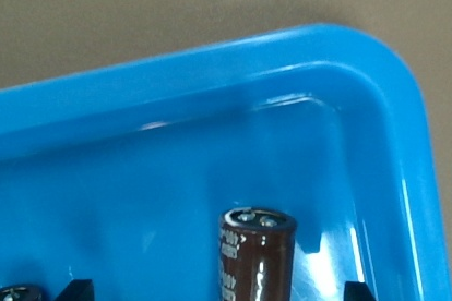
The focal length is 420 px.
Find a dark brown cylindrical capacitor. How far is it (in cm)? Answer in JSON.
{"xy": [256, 237], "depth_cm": 14.7}
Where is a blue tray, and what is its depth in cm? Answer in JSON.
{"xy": [97, 175], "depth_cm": 17.4}
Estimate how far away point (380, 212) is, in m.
0.162
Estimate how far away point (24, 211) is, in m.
0.176
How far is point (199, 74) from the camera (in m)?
0.140
